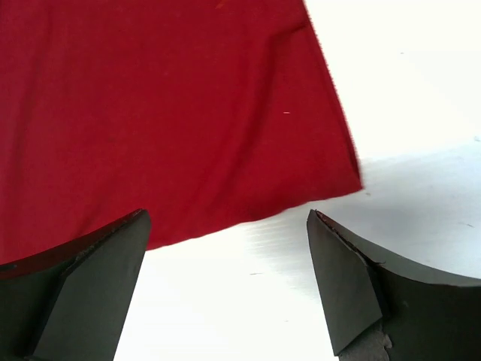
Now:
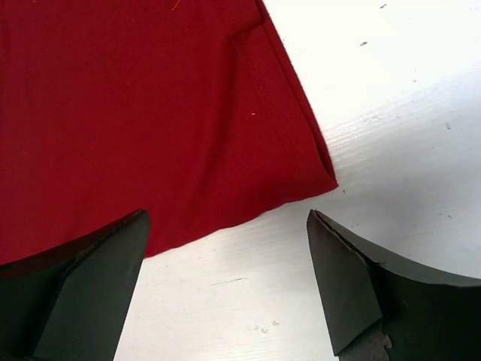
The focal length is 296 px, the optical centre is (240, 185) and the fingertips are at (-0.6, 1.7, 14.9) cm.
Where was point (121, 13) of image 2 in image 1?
[166, 6]
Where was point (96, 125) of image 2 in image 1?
[128, 114]
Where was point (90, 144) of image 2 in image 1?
[120, 132]
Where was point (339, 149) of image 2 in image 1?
[367, 153]
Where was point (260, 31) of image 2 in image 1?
[302, 34]
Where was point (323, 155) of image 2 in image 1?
[351, 157]
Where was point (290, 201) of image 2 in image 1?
[314, 200]
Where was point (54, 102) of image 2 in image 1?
[89, 89]
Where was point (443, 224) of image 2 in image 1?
[463, 232]
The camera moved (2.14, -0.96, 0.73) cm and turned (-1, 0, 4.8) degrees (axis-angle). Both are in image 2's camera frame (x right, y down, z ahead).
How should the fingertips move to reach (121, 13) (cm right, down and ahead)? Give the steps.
In image 1: (166, 6)
Lens distortion: small
With the camera's turn undone = (166, 6) rotated by (1, 0, -4.8) degrees = (150, 6)
Shift in x = 150 - 121 = 29 px
Pixels from centre = 150 - 240 = -90 px
Depth = (focal length × move right - pixels from centre × move ahead) / shift = (296 × 2.14 - (-90) × 0.73) / 29 = (633.44 - (-65.7)) / 29 = 699.14 / 29 = 24.1 cm
Right of the camera ≈ -9.9 cm
Down from the camera ≈ -14.2 cm
Offset = (right, down, depth) - fingertips = (-9.9, -14.2, 24.1) - (-0.6, 1.7, 14.9) = (-9.3, -15.9, 9.2) cm
If I closed now, would that point be between the fingertips? no
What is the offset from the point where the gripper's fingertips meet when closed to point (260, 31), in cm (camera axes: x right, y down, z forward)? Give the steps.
In image 1: (302, 34)
Lens distortion: small
With the camera's turn undone = (302, 34) rotated by (1, 0, -4.8) degrees = (289, 23)
Shift in x = 289 - 260 = 29 px
Pixels from centre = 289 - 240 = 49 px
Depth = (focal length × move right - pixels from centre × move ahead) / shift = (296 × 2.14 - 49 × 0.73) / 29 = (633.44 - 35.77) / 29 = 597.67 / 29 = 20.6 cm
Right of the camera = (x - centre x) × depth / focal length = (260 - 240) × 20.6 / 296 = 1.4 cm
Down from the camera = (y - centre y) × depth / focal length = (31 - 185) × 20.6 / 296 = -10.7 cm
Offset = (right, down, depth) - fingertips = (1.4, -10.7, 20.6) - (-0.6, 1.7, 14.9) = (2.0, -12.4, 5.7) cm
If I closed now, would that point be between the fingertips? no
